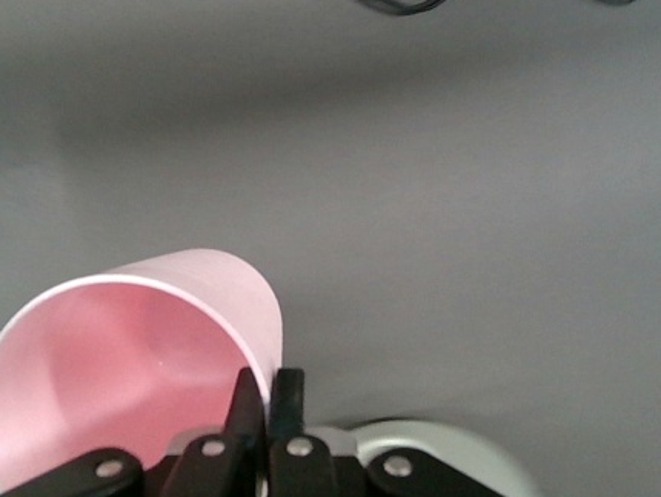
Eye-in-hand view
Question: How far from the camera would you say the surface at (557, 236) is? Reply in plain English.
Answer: The depth is 526 mm.

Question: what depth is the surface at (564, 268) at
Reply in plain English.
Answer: Approximately 530 mm.

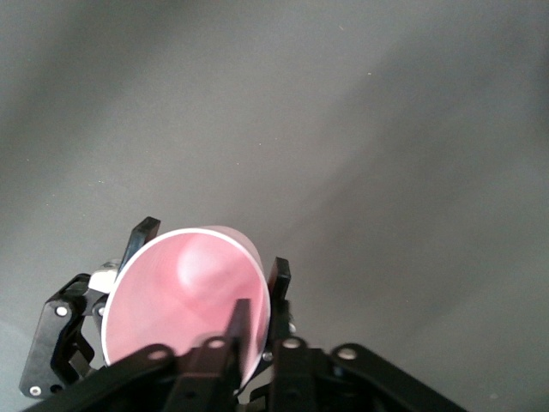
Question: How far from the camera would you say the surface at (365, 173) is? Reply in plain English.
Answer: The depth is 459 mm.

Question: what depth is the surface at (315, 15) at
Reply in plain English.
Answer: Approximately 384 mm.

